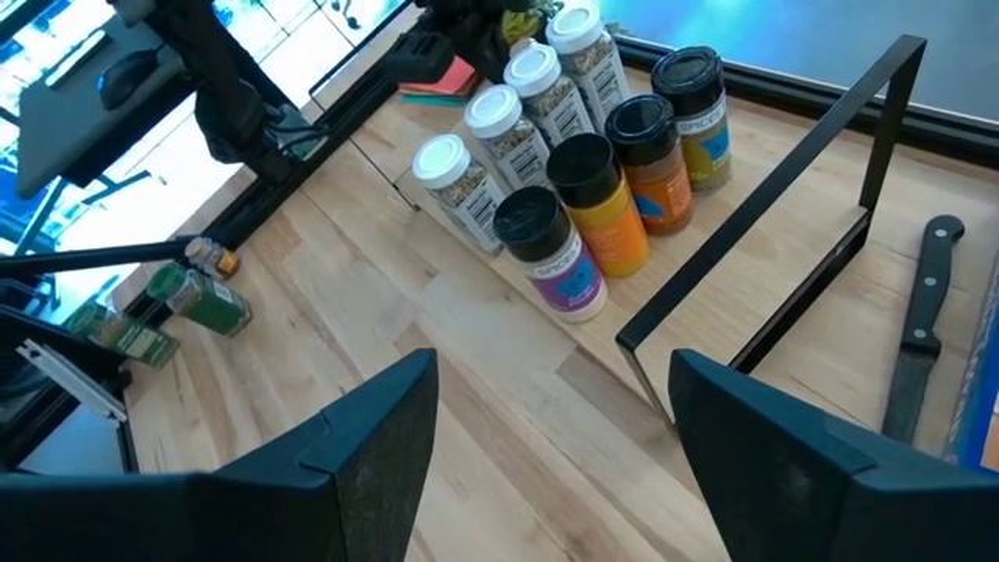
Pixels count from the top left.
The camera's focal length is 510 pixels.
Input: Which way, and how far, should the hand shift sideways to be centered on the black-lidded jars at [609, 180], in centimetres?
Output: In the left-right direction, the black-lidded jars at [609, 180] is displaced from the claw by 5.1 cm to the right.
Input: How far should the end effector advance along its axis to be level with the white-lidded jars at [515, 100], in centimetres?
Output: Looking down the gripper's axis, the fingertips are behind the white-lidded jars at [515, 100] by 31.1 cm.
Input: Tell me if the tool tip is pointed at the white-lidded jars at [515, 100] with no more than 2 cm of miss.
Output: nope
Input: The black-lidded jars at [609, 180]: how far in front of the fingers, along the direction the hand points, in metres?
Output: The approach depth from the fingertips to the black-lidded jars at [609, 180] is about 0.219 m.
